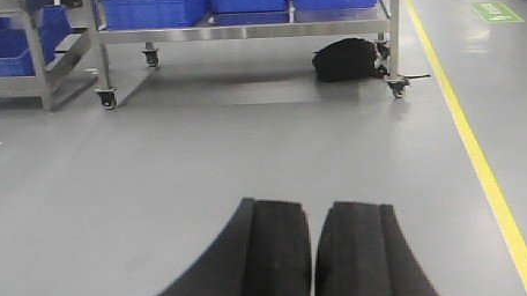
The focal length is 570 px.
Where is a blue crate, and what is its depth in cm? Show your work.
Location: (154, 2)
Opposite edges: (103, 4), (207, 1)
Size in the image = sqrt((207 - 103)^2 + (4 - 1)^2) = 104 px
Real size ≈ 49.1 cm
Distance = focal length * real size / size in the image = 570 * 49.1 / 104 = 269.1 cm
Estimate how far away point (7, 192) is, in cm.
204.9
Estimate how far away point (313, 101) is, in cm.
270.0
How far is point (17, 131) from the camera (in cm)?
255.1
